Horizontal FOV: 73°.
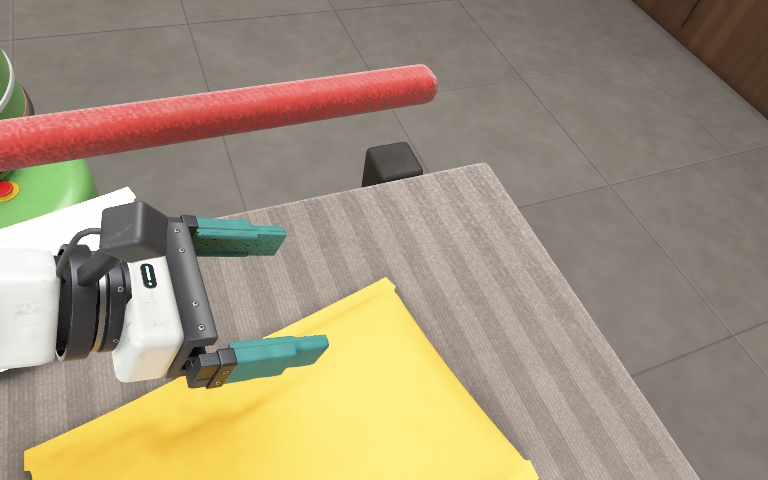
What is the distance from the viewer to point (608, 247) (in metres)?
1.351

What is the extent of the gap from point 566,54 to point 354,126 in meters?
0.903

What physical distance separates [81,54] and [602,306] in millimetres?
1614

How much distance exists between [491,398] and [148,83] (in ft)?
4.554

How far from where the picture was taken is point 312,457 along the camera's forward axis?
0.442 metres

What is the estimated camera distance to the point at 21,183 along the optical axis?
0.916 metres

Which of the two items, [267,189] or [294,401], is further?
[267,189]

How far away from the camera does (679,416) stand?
1.096m

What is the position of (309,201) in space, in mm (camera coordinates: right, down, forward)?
(-96, -50, 666)

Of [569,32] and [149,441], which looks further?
[569,32]

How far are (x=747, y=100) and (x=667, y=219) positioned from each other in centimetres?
77.9

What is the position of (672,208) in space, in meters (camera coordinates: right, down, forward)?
(0.819, -0.089, 1.469)

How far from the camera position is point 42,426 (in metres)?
0.469

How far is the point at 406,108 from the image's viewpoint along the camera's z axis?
1.579m

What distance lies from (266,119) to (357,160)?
718 millimetres

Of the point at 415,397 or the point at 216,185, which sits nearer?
the point at 415,397

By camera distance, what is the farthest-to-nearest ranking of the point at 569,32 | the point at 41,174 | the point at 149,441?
the point at 569,32 → the point at 41,174 → the point at 149,441

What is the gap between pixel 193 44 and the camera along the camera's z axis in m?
1.630

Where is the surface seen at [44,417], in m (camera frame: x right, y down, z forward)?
(-0.311, 0.163, 0.474)

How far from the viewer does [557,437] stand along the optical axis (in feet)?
1.721

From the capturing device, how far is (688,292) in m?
1.297

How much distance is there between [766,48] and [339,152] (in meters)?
1.502

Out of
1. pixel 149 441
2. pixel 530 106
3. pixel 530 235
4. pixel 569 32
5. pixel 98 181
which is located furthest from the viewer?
pixel 569 32
